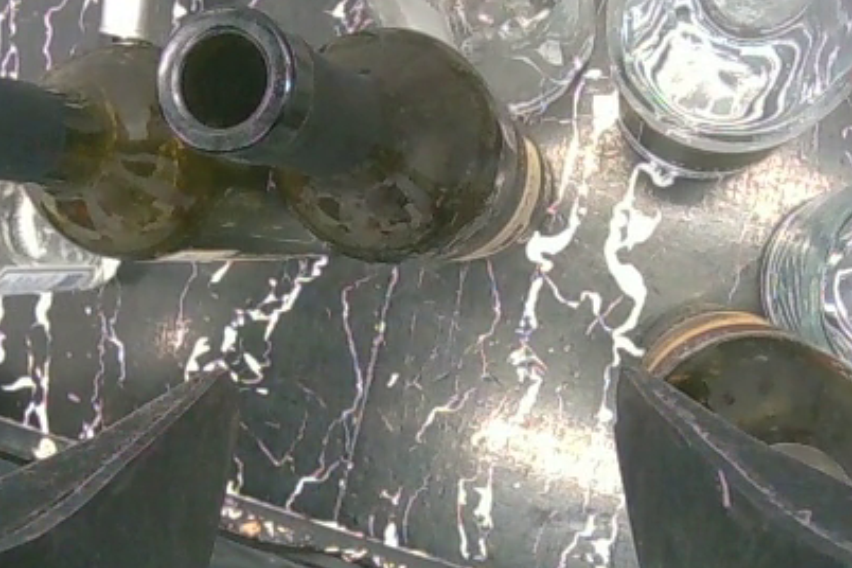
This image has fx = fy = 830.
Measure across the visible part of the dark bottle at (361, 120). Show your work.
True size ≈ 6.7 cm
Opposite edges: (295, 213), (424, 34)
Size in the image = √((424 - 295)² + (213 - 34)²) = 221 px
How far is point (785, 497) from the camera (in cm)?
8.9
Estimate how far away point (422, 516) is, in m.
0.455
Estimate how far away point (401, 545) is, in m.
0.459
